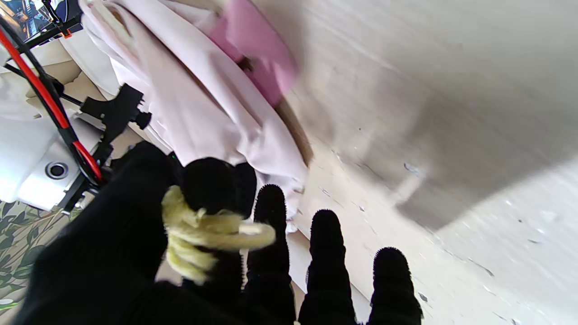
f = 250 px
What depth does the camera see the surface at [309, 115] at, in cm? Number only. 16
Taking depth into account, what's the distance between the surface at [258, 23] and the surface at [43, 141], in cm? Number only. 16
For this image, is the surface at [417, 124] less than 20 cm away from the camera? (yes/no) yes
